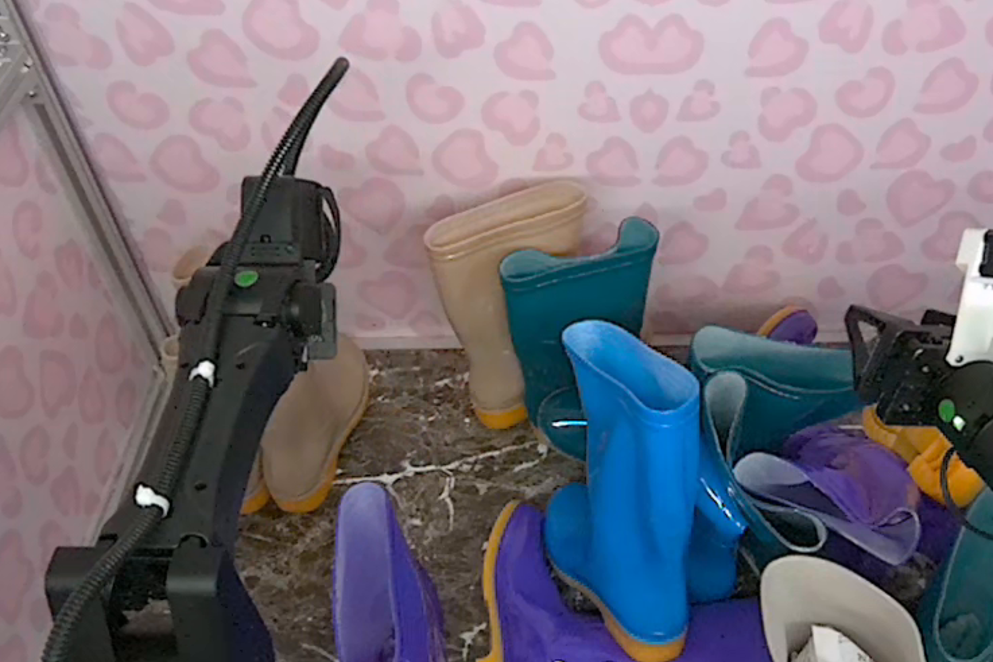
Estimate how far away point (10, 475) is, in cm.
98.1
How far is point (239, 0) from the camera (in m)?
0.95
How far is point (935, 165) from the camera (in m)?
1.09
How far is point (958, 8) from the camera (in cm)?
96.3
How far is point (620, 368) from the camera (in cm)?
84.0
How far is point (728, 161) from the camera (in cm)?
108.5
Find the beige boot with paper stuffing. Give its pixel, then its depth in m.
(852, 645), 0.748 m
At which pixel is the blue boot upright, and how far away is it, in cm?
(646, 534), 81.0 cm
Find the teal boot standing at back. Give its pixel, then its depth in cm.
(547, 293), 94.2 cm
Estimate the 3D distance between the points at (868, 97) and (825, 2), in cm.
11.8
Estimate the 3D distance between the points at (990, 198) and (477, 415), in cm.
62.2
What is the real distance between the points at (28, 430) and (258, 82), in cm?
41.7
